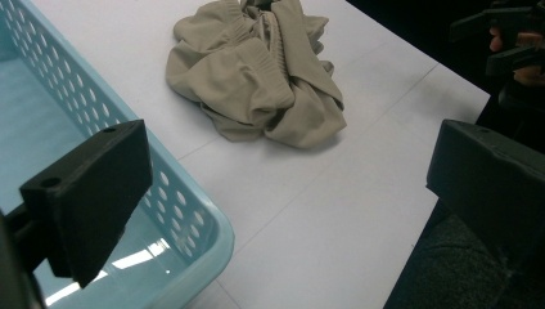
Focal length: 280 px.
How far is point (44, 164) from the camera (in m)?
0.203
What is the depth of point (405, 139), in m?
0.355
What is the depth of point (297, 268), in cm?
21.4
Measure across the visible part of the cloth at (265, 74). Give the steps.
True span ≈ 17.8 cm
Endpoints: (166, 74), (332, 74)
Apparent span = 332 - 166 = 166 px
